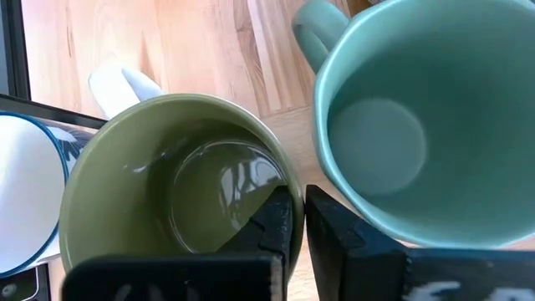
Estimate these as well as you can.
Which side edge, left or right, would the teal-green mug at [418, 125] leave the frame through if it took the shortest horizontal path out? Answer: right
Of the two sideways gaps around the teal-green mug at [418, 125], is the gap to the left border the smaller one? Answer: no
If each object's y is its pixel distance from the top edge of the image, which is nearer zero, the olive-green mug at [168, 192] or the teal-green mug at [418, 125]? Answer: the teal-green mug
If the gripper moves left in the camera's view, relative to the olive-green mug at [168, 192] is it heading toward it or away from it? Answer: toward it
